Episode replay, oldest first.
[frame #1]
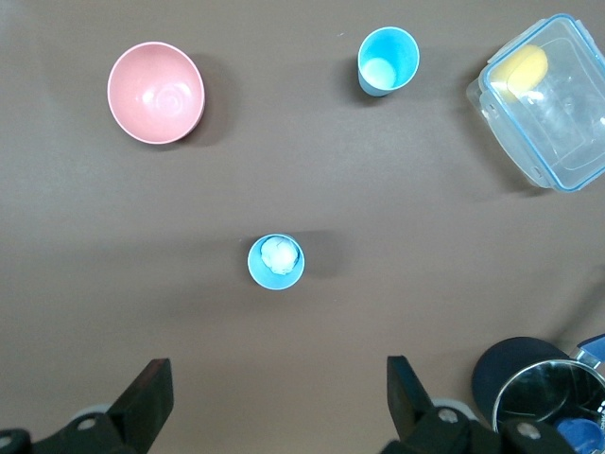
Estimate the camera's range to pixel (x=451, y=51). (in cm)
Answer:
52.8
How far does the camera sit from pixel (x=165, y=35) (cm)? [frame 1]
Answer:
53.5
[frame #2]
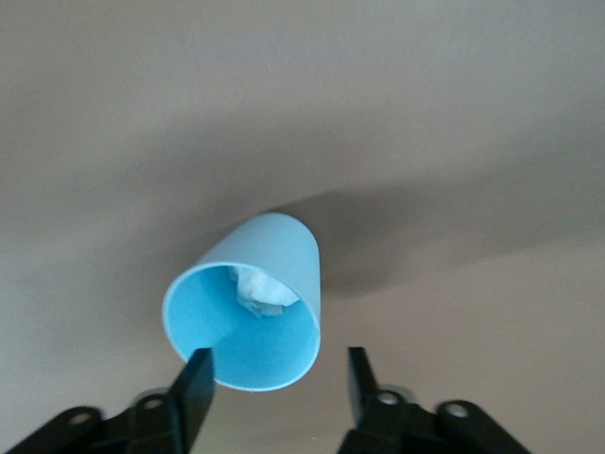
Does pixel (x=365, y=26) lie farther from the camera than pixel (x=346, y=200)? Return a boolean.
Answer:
false
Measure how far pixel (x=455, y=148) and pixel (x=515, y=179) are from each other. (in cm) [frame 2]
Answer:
3.8
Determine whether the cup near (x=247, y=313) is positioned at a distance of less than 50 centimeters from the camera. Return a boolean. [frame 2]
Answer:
true
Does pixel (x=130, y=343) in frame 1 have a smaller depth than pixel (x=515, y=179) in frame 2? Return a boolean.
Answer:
false
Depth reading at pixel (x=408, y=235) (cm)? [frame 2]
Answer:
22.5
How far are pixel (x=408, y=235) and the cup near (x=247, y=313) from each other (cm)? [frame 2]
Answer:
11.1
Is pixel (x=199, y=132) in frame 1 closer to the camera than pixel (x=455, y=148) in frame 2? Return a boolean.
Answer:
false
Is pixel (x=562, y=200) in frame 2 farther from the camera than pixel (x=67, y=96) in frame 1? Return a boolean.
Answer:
false
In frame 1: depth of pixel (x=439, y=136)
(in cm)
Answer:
54.4
